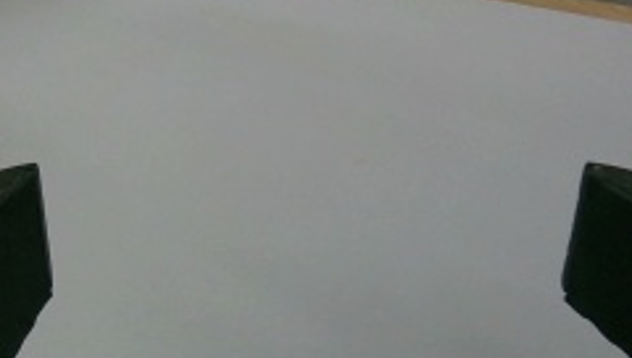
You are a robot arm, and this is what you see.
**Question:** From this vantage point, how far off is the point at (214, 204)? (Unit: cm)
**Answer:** 22.2

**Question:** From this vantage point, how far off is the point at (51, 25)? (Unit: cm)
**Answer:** 34.1

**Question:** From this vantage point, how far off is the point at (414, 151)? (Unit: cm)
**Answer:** 25.9

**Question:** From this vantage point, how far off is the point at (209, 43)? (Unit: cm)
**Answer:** 33.0

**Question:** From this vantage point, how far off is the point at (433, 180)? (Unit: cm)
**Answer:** 24.4

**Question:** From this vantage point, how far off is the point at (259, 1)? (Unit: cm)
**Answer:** 38.4

